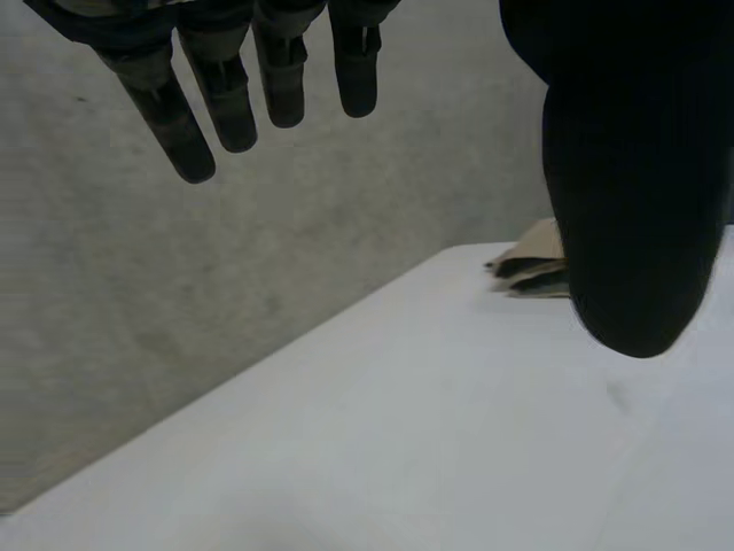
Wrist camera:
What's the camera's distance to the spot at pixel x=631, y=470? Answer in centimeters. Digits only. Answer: 29.2
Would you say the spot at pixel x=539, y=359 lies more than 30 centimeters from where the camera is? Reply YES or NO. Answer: YES.
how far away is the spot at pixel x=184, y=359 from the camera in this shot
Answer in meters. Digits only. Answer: 0.643
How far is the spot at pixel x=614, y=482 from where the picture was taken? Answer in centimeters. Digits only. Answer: 28.7
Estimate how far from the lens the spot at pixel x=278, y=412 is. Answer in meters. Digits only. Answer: 0.530
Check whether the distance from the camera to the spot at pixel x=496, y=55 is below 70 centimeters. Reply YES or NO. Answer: NO.
